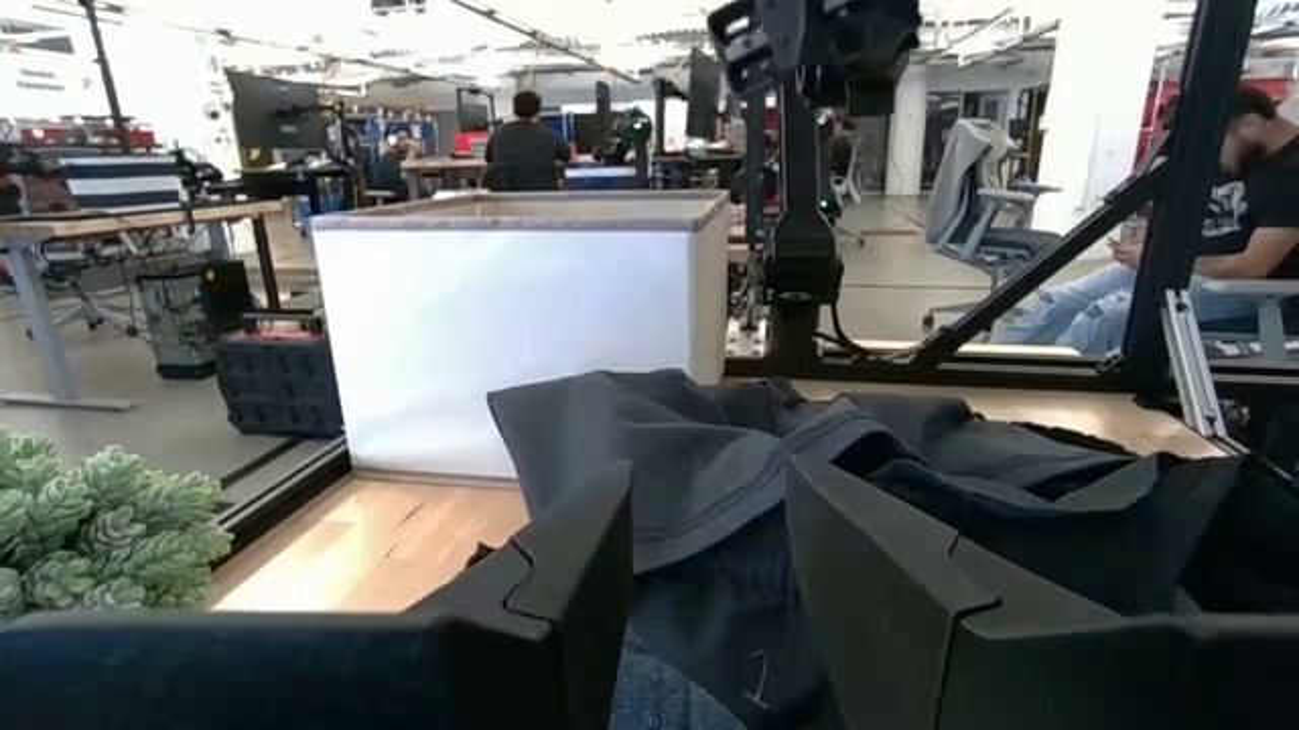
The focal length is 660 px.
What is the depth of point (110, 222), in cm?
275.2
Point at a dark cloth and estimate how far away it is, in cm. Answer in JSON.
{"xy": [1092, 544], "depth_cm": 26.1}
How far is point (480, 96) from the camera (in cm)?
482.8
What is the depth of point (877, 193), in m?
4.572
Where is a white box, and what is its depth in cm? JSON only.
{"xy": [498, 290], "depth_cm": 47.9}
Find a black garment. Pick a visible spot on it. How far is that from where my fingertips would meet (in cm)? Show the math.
Where the fingertips would meet: pixel (715, 485), depth ≈ 11.0 cm
Black garment: pixel (524, 149), depth ≈ 346.8 cm
Ahead = object depth - fingertip depth = 346.8 - 11.0 = 335.8 cm
Right of the fingertips ≈ -69.5 cm
Down from the fingertips ≈ -119.1 cm
Total distance = √(ahead² + right² + down²) = √(335.8² + (-69.5)² + (-119.1)²) = 363.0 cm
